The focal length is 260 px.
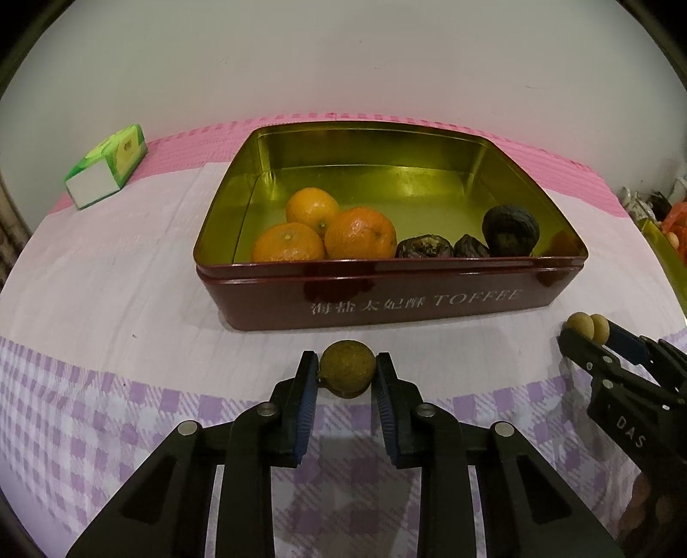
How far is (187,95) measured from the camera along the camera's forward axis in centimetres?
28.8

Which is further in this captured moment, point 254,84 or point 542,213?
point 254,84

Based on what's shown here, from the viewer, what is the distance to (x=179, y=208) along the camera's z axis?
8.08 inches

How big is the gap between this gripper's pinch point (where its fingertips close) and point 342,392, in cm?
1.8

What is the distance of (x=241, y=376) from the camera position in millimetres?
122

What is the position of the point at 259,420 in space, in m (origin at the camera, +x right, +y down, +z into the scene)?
(-0.026, 0.040, 0.072)

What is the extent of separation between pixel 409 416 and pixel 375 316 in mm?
64

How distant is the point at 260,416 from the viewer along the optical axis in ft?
0.24

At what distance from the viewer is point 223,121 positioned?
33.9 cm

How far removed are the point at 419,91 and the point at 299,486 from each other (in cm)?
47.7

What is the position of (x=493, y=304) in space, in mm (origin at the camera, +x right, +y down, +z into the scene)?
(88, 8, 137)

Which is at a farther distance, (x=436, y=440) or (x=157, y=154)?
(x=157, y=154)

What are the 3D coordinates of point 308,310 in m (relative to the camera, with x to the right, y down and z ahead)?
(-0.016, 0.009, 0.125)

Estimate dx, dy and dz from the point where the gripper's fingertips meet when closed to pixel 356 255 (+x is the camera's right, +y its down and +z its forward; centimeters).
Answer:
(0.7, -5.3, 0.4)

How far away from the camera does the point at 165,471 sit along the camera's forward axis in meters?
0.05

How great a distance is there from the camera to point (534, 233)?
0.410ft

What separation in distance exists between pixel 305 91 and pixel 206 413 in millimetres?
421

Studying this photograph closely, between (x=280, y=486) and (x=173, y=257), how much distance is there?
169mm

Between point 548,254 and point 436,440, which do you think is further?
point 548,254

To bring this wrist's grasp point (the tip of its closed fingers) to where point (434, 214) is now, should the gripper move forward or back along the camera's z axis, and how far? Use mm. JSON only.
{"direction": "forward", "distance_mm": 73}

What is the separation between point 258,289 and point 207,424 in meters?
0.07

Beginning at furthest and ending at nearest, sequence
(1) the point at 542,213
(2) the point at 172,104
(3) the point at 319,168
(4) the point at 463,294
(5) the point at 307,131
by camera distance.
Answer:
1. (2) the point at 172,104
2. (3) the point at 319,168
3. (5) the point at 307,131
4. (1) the point at 542,213
5. (4) the point at 463,294

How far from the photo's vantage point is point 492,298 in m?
0.13

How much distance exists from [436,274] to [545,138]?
1.664ft

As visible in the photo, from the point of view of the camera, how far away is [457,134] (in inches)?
8.33

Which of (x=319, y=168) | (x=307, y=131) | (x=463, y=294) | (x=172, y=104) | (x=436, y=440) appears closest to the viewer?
(x=436, y=440)

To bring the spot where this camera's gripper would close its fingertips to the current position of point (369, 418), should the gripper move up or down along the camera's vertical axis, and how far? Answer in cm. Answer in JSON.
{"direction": "down", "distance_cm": 2.5}
